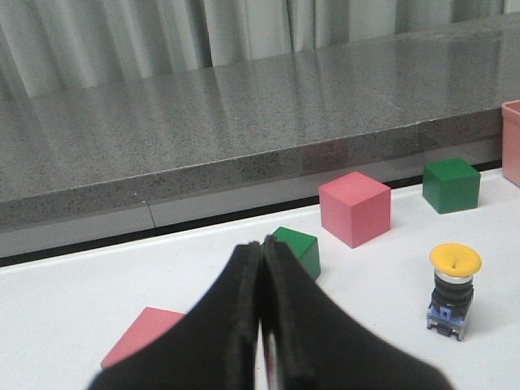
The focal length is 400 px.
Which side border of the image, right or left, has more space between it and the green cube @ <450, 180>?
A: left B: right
A
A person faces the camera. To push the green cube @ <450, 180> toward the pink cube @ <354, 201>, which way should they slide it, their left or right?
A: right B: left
A
